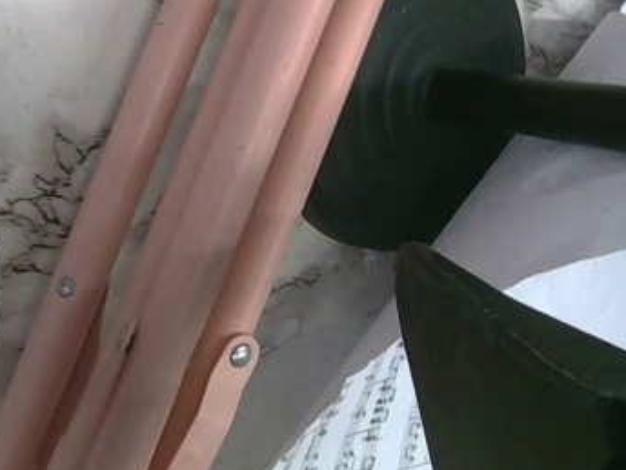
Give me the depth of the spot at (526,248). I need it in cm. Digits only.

18.2

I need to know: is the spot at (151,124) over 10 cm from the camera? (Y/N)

Y

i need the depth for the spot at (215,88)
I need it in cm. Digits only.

16.6

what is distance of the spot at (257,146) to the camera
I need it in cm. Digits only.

15.1

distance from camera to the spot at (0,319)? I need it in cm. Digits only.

17.7

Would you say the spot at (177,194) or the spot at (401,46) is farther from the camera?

spot at (401,46)

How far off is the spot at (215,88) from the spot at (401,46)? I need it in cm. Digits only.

7.7

